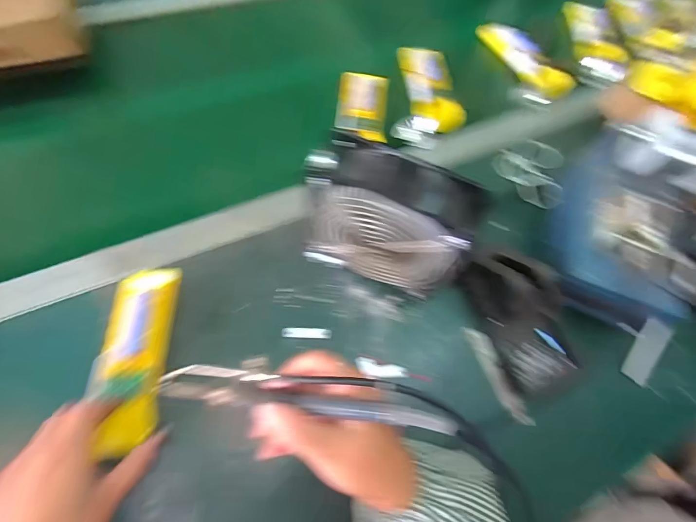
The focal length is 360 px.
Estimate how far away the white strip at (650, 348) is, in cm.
38.6
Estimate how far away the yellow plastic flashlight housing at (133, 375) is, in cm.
33.9
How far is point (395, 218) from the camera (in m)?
0.326
